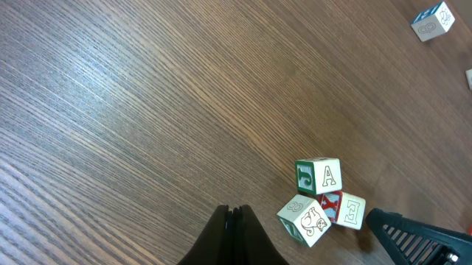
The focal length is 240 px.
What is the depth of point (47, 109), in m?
0.172
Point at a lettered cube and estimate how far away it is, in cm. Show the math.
Pixel: (318, 170)
Endpoints: (297, 177), (341, 173)
Apparent size = √((341 − 297)² + (177 − 173)²) = 44 px
True size ≈ 4.0 cm
Depth = focal length × true size ÷ apparent size = 240 × 4.0 ÷ 44 = 21.8 cm
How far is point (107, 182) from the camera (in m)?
0.182
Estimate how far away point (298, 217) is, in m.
0.204
